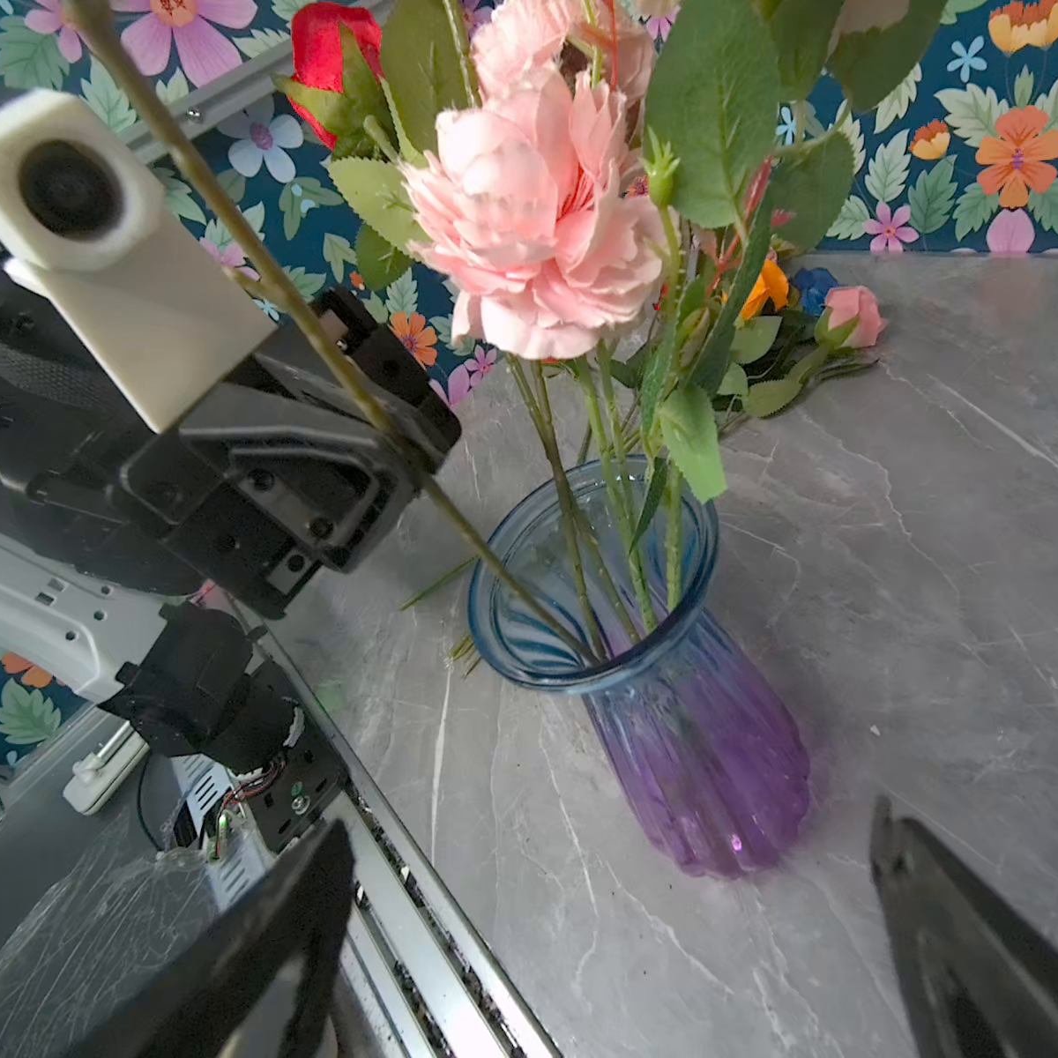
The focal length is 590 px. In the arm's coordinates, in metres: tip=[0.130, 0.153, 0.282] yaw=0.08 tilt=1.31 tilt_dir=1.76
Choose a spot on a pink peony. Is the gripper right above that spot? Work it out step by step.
Pink peony: pixel (532, 219)
Spot straight below the gripper: below the picture
Error right in the picture ~ 0.003 m
Error up in the picture ~ 0.114 m
Picture right, in the arm's axes = (cos(yaw), sin(yaw)) = (cos(0.08), sin(0.08)) = (0.997, 0.080)
Picture up, in the arm's axes = (-sin(yaw), cos(yaw)) = (-0.080, 0.997)
Move = error right * picture right + error up * picture up = 0.003 * (0.997, 0.080) + 0.114 * (-0.080, 0.997) = (-0.006, 0.114) m
Target = tip + move = (0.130, 0.153) + (-0.006, 0.114) = (0.124, 0.267) m
Distance to move = sqrt((-0.006)**2 + 0.114**2) = 0.114 m
Lined up (within 0.02 m)? 0.114 >= 0.02, so no
